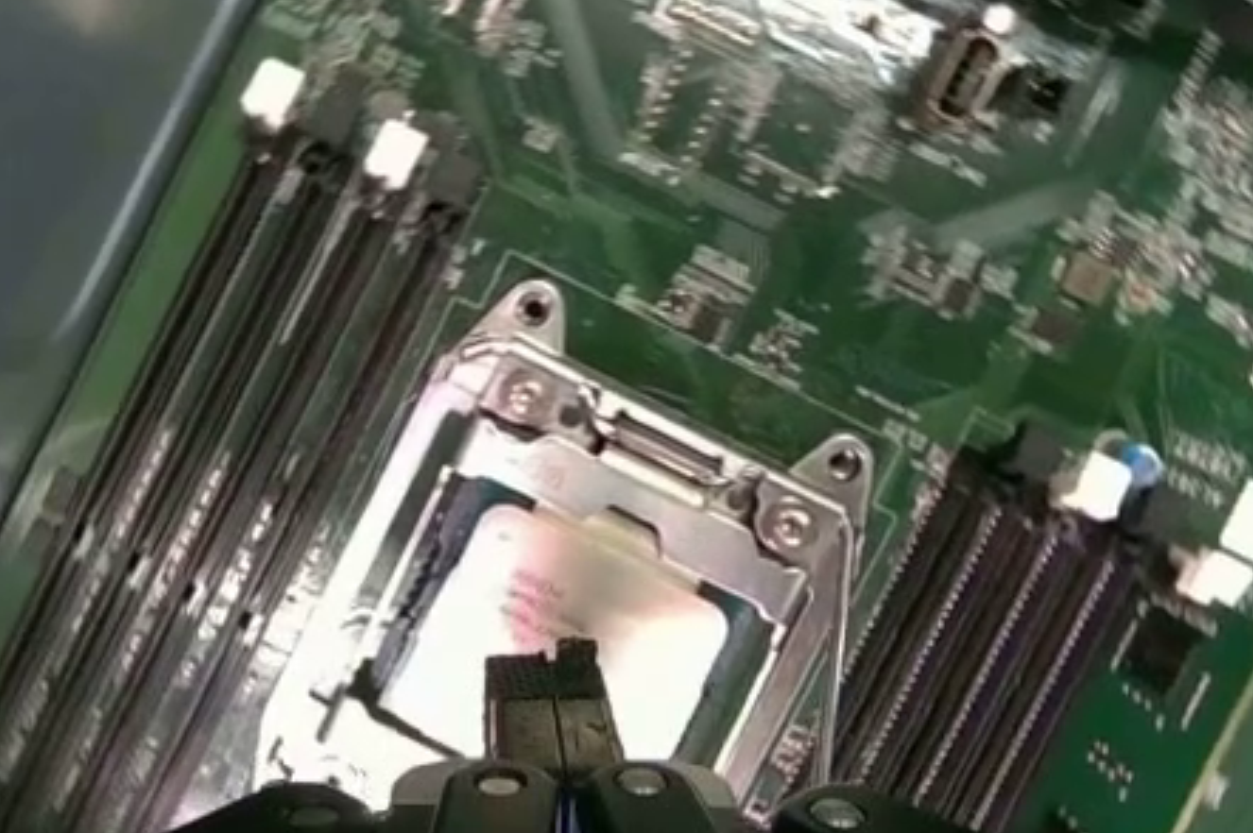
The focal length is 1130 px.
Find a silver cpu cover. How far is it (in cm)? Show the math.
Pixel: (548, 511)
Edges: (362, 513), (792, 718)
Apparent size = sqrt((792 - 362)^2 + (718 - 513)^2) = 476 px
Real size: about 7.6 cm
Distance from the camera = focal length * real size / apparent size = 1130 * 7.6 / 476 = 18.0 cm
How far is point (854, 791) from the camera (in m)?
0.11
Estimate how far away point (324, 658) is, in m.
0.18
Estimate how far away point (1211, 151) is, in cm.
18.0
